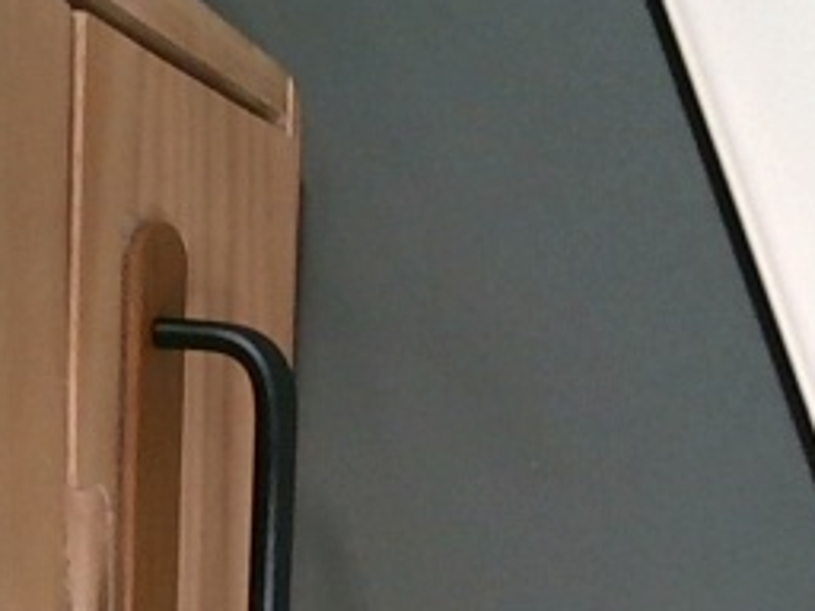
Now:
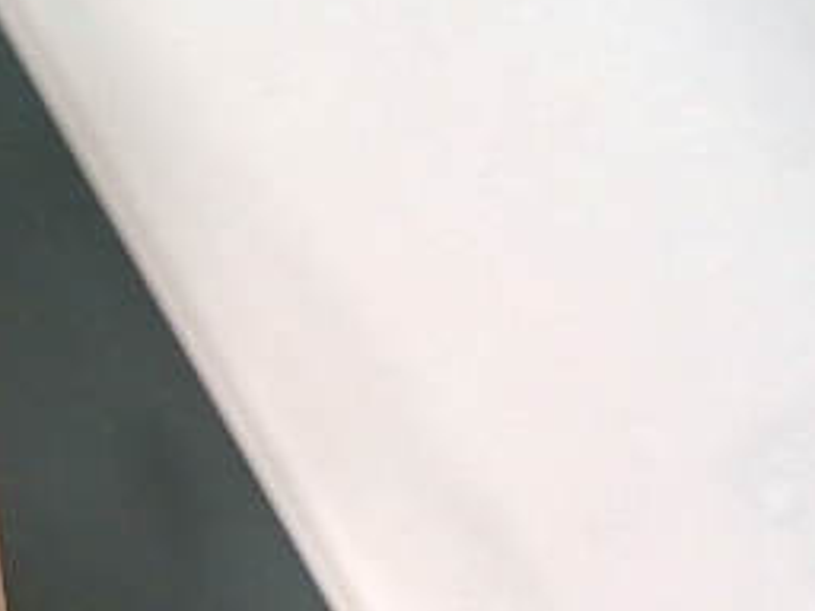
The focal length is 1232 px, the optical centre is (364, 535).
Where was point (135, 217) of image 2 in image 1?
[733, 158]
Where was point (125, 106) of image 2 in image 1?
[746, 39]
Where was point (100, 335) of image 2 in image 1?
[667, 274]
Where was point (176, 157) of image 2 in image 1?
[792, 101]
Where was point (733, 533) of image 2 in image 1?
out of view
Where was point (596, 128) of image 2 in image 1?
out of view
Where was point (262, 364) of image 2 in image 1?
out of view
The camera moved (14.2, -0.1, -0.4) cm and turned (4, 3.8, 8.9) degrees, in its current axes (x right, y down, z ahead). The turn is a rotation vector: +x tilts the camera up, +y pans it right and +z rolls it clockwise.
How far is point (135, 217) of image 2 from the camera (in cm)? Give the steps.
Same point in image 1: (733, 158)
Lens distortion: small
Corrected for the turn = (733, 158) rotated by (-4, -3.8, -8.9) degrees = (586, 211)
Shift in x = 586 - 135 = 451 px
Pixels from centre = 586 - 364 = 222 px
Depth = (focal length × move right - pixels from centre × move ahead) / shift = (1232 × 14.2 - 222 × (-0.4)) / 451 = (17494.4 - (-88.8)) / 451 = 17583.2 / 451 = 39.0 cm
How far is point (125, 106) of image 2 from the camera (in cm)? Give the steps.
Same point in image 1: (746, 39)
Lens distortion: small
Corrected for the turn = (746, 39) rotated by (-4, -3.8, -8.9) degrees = (579, 99)
Shift in x = 579 - 125 = 454 px
Pixels from centre = 579 - 364 = 215 px
Depth = (focal length × move right - pixels from centre × move ahead) / shift = (1232 × 14.2 - 215 × (-0.4)) / 454 = (17494.4 - (-86)) / 454 = 17580.4 / 454 = 38.7 cm
